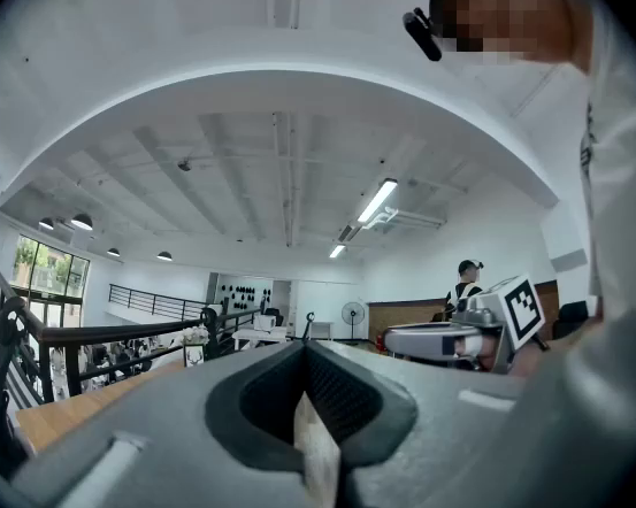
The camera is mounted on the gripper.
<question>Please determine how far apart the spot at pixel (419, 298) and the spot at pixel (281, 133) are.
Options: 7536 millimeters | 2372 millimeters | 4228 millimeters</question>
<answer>4228 millimeters</answer>
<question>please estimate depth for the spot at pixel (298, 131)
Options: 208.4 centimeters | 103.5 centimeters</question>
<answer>208.4 centimeters</answer>
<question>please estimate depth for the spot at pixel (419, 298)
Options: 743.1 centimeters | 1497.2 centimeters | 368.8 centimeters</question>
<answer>368.8 centimeters</answer>
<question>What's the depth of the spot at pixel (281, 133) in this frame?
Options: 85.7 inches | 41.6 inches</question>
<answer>85.7 inches</answer>
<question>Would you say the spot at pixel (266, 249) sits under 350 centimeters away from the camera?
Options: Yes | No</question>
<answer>No</answer>
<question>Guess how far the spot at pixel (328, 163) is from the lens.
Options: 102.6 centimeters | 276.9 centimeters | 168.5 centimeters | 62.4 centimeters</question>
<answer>276.9 centimeters</answer>
